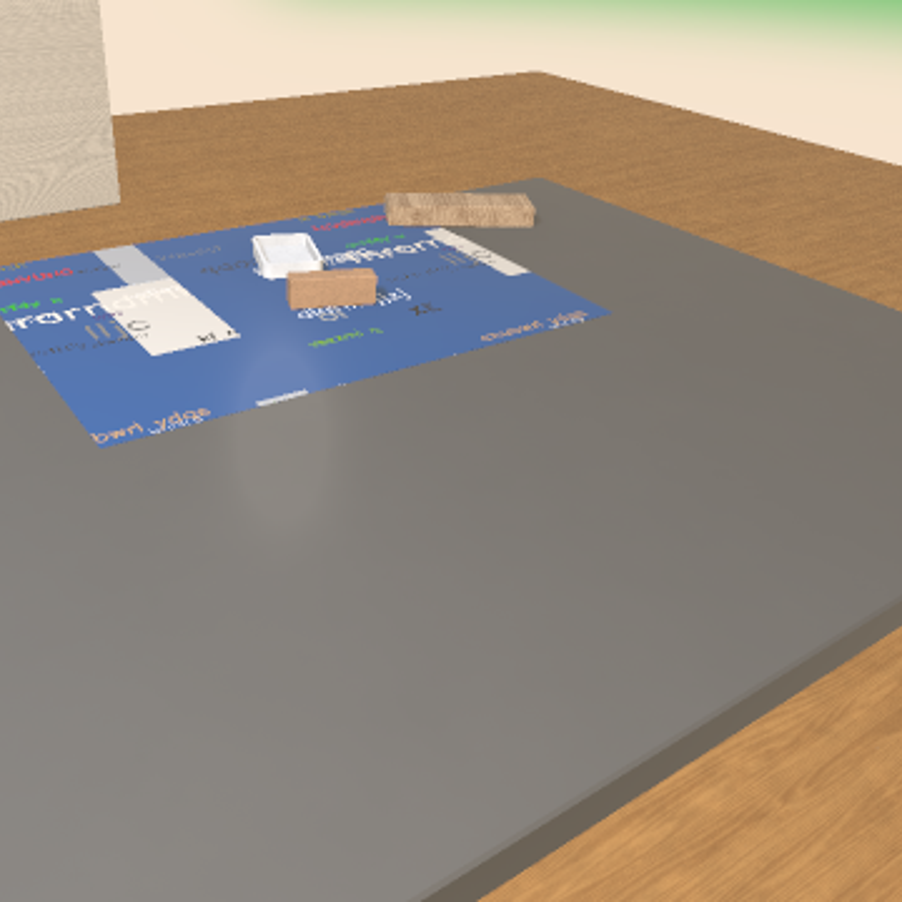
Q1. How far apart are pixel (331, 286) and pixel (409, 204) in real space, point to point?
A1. 24.9 centimeters

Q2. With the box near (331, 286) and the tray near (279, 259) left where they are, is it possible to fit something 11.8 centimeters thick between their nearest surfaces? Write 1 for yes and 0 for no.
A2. 0

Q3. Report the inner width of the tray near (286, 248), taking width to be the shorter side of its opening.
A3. 5.0 centimeters

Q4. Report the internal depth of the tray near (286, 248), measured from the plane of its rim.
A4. 1.1 centimeters

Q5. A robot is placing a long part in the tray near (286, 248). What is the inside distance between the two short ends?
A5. 7.4 centimeters

